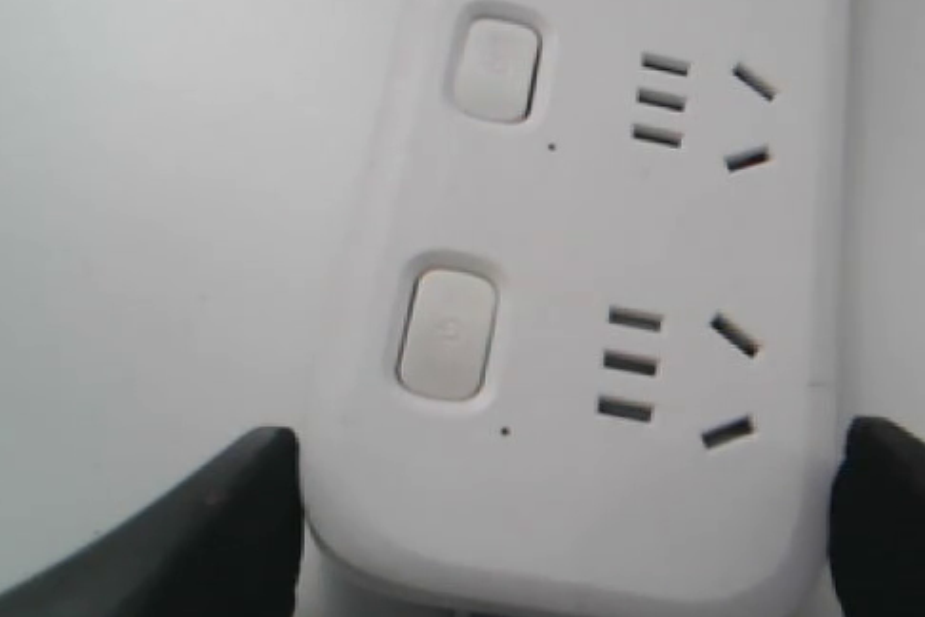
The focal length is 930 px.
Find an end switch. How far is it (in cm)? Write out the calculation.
Position in the image: (448, 334)
Edge pixels: (435, 398), (460, 269)
Apparent size = sqrt((460 - 435)^2 + (398 - 269)^2) = 131 px
Actual size: about 1.8 cm
Distance from the camera = focal length * actual size / apparent size = 930 * 1.8 / 131 = 12.8 cm
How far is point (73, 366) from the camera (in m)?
0.14
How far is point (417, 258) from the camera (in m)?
0.13
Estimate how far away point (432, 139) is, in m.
0.13
